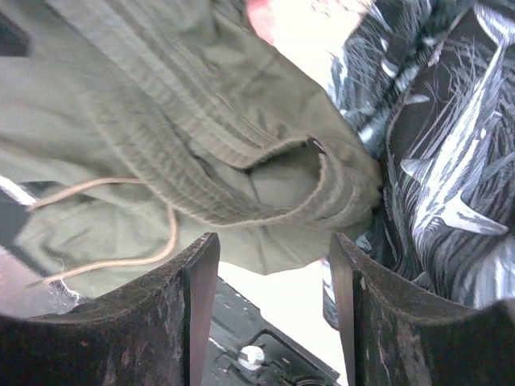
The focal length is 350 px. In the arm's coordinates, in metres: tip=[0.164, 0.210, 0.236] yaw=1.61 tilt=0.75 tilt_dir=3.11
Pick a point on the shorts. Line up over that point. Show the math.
Shorts: pixel (187, 121)
Spot straight below the gripper: (272, 190)
Error right in the picture ≈ -0.075 m
Error up in the picture ≈ 0.064 m
Picture right, in the arm's axes = (cos(yaw), sin(yaw)) = (cos(1.61), sin(1.61)) = (-0.039, 0.999)
Picture up, in the arm's axes = (-sin(yaw), cos(yaw)) = (-0.999, -0.039)
Move = error right × picture right + error up × picture up = -0.075 × (-0.039, 0.999) + 0.064 × (-0.999, -0.039) = (-0.061, -0.077) m
Target = tip + move = (0.164, 0.210) + (-0.061, -0.077) = (0.103, 0.133) m
Distance to move = √((-0.061)² + (-0.077)²) = 0.098 m
Lined up to begin with (within 0.02 m)? 0.098 ≥ 0.02, so no
